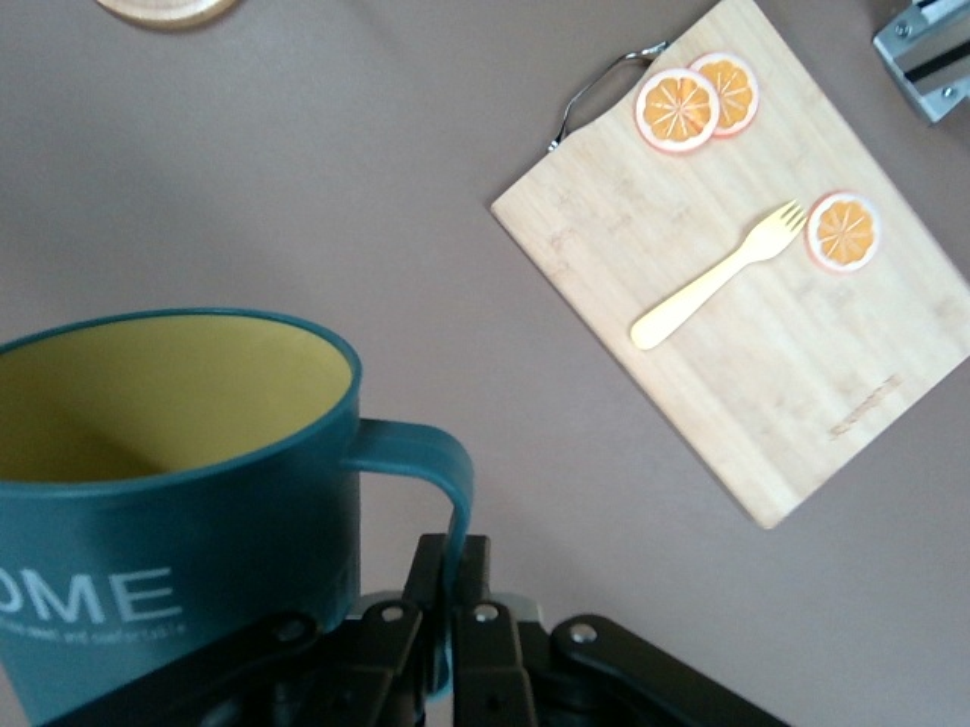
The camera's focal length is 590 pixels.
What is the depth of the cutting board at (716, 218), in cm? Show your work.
Actual size ≈ 32.2 cm
Opposite edges: (618, 103), (890, 422)
Size in pixels = √((890 - 618)² + (422 - 103)²) = 419 px
Distance = focal length × actual size / size in pixels = 590 × 32.2 / 419 = 45.3 cm
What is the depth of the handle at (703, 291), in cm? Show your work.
Actual size ≈ 10.1 cm
Opposite edges: (634, 341), (746, 261)
Size in pixels = √((746 - 634)² + (341 - 261)²) = 138 px
Distance = focal length × actual size / size in pixels = 590 × 10.1 / 138 = 43.2 cm
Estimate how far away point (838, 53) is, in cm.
43.6
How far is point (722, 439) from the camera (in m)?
0.45
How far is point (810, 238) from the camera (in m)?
0.43
